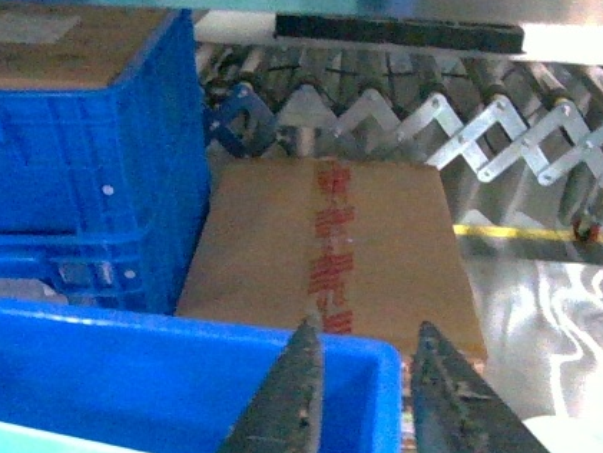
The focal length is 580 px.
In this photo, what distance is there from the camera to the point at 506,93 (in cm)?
98.6

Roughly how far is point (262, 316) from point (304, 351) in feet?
2.082

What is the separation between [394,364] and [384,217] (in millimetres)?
478

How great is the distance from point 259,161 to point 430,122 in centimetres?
31.1

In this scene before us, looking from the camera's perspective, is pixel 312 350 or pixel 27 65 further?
pixel 27 65

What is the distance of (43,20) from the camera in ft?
2.314

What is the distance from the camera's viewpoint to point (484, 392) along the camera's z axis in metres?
0.080

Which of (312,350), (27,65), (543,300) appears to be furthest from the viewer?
(543,300)

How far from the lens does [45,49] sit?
2.056ft

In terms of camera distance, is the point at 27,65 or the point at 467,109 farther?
the point at 467,109

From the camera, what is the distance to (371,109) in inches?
39.70

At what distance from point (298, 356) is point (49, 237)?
1.883ft

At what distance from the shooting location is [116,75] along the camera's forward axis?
0.563 metres

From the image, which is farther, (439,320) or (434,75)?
(434,75)

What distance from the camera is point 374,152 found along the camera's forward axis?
1.036 meters

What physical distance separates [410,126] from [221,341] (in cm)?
67.6

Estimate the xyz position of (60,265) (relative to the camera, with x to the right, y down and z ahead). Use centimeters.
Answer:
(-25.7, 4.2, 61.5)

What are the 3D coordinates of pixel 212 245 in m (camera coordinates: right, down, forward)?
(-0.127, 0.027, 0.823)

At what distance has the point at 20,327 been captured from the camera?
0.480m

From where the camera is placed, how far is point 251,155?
105.8 centimetres

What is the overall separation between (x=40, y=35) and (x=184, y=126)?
0.672ft

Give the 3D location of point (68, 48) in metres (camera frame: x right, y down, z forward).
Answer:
(-0.260, -0.199, 0.631)

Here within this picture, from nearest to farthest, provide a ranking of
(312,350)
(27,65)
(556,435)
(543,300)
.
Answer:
(312,350)
(27,65)
(556,435)
(543,300)
